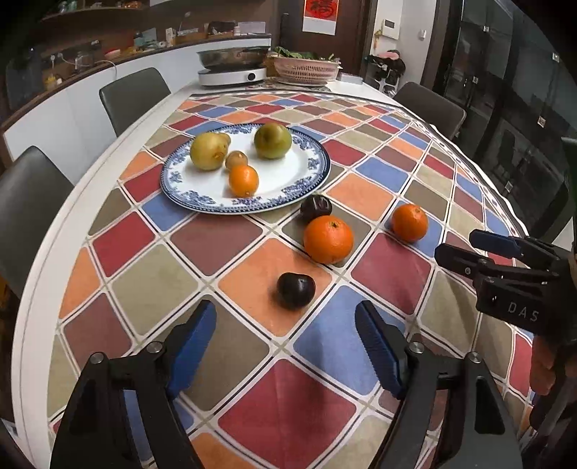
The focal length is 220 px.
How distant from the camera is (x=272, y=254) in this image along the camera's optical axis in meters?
0.189

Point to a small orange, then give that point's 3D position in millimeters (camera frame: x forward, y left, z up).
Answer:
(243, 180), at (211, 42, 64)

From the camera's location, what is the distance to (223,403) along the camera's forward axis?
11.3 cm

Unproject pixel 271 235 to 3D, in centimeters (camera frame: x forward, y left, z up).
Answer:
(20.1, 1.3, 0.9)

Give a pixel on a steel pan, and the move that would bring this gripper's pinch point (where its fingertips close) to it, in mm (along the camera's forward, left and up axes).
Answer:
(233,58), offset (372, 167, 626)

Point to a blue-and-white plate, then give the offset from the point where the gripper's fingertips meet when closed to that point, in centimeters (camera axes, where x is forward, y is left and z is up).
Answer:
(310, 162), offset (13.4, -3.1, 13.8)

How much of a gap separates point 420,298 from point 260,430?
0.166 metres

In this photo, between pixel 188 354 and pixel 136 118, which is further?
pixel 136 118

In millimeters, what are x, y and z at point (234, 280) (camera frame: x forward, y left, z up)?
(171, 41, -28)

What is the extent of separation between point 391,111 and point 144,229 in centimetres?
71.0

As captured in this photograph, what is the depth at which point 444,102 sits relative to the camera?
1.695 ft

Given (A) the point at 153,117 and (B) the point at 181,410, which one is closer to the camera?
(B) the point at 181,410

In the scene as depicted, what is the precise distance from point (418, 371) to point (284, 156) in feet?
0.922

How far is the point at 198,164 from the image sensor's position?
0.775ft

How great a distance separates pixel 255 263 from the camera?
0.598 feet

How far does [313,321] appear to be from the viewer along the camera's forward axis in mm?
154

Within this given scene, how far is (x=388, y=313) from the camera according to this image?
15.9 centimetres

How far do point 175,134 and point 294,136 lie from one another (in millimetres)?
226

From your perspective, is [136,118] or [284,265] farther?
[136,118]

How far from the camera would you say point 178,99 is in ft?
1.699
